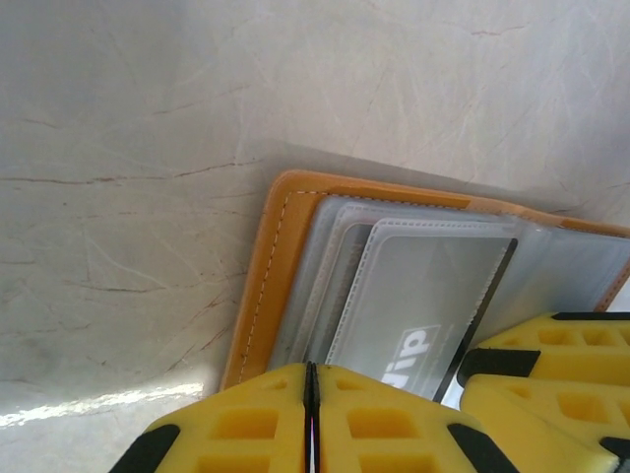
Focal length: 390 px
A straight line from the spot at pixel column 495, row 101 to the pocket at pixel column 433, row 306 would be 0.057 m long.
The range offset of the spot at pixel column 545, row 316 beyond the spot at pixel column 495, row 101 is 0.042 m.
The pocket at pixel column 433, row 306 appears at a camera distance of 0.109 m.
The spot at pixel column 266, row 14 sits 0.066 m from the camera.
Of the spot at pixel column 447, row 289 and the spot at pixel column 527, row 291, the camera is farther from the spot at pixel column 527, row 291.
